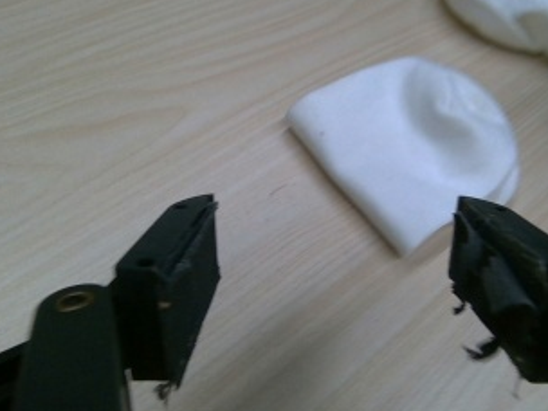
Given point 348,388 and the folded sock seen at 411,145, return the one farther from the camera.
the folded sock seen at 411,145
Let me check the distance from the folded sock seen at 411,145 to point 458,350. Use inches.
3.4 in
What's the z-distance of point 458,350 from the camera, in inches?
5.3 in
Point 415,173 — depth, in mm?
165 mm
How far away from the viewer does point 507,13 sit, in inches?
8.7 in
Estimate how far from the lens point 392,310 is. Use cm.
14.1 cm
